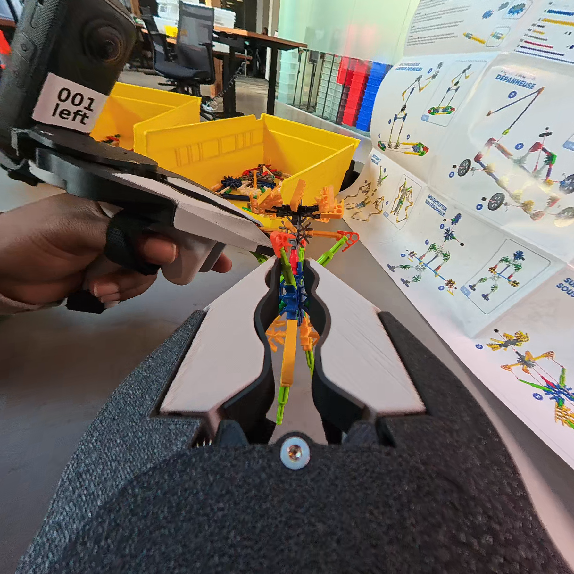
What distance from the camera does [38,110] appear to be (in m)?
0.16

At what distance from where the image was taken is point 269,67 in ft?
9.26

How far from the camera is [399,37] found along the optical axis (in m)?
3.42

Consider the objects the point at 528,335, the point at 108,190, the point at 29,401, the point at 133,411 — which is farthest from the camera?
the point at 528,335

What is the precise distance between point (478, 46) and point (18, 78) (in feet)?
1.41

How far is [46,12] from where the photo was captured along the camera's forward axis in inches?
5.26

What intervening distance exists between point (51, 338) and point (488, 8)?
0.56 m

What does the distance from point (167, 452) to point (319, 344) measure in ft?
0.16

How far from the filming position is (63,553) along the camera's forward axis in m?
0.04

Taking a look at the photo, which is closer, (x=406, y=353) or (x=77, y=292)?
(x=406, y=353)

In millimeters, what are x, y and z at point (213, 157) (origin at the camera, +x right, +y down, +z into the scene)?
(-124, -222, 450)

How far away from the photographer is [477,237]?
29.3 centimetres

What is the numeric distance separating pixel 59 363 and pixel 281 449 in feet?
0.79

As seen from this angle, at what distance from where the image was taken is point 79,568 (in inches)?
1.55

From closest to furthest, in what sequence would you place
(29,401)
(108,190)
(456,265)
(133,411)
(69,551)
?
(69,551)
(133,411)
(108,190)
(29,401)
(456,265)

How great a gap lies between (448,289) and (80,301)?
1.246 feet

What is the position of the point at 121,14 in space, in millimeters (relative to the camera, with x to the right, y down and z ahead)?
(-93, -155, 151)

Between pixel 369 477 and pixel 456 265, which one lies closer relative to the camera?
pixel 369 477

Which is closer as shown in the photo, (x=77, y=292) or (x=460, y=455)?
(x=460, y=455)

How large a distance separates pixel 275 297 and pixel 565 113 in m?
0.34

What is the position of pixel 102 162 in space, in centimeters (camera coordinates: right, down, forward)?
(-11.0, -7.4, 15.9)

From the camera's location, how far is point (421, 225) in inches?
14.45

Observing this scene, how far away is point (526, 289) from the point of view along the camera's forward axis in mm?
247
